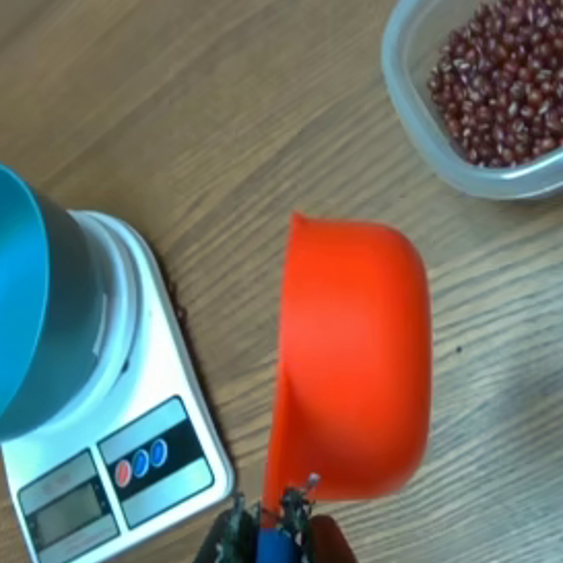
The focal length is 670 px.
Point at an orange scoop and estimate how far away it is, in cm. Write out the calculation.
Position in the image: (353, 333)
Edges: (342, 500), (368, 222)
Apparent size = √((368 − 342)² + (500 − 222)²) = 279 px
Physical size ≈ 5.5 cm
Distance from the camera = focal length × physical size ÷ apparent size = 670 × 5.5 ÷ 279 = 13.2 cm
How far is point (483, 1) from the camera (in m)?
0.311
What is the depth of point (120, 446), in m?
0.392
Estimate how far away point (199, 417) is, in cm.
37.3
